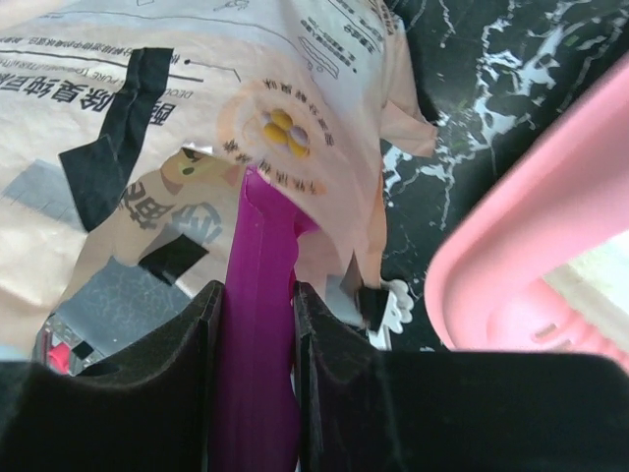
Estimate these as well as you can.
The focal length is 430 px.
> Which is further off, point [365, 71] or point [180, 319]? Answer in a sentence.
Looking at point [365, 71] and point [180, 319], the one further back is point [365, 71].
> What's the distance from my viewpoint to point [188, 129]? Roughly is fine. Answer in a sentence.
The range from the camera to point [188, 129] is 14 centimeters.
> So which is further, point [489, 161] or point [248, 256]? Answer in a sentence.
When point [489, 161] and point [248, 256] are compared by camera distance, the farther is point [489, 161].
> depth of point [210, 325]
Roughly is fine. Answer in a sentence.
From the viewpoint of this photo, point [210, 325] is 10 centimeters away.
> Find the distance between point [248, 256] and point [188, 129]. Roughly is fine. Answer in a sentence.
Between point [248, 256] and point [188, 129], the distance is 5 centimeters.
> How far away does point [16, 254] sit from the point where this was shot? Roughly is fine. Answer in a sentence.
Relative to the camera, point [16, 254] sits at a depth of 12 centimeters.
